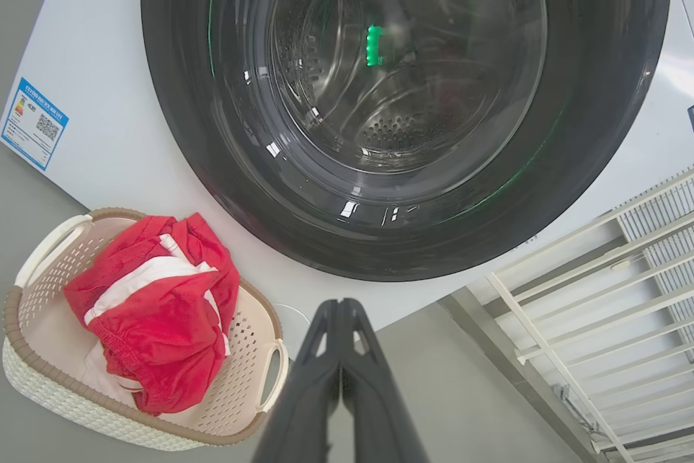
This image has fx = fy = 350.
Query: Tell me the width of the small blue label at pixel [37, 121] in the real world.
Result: 7.4 centimeters.
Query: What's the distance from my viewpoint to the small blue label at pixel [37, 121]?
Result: 43.4 centimeters.
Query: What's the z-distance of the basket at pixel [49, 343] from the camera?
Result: 37.9 centimeters.
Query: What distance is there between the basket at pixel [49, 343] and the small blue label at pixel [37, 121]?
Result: 28.4 centimeters.
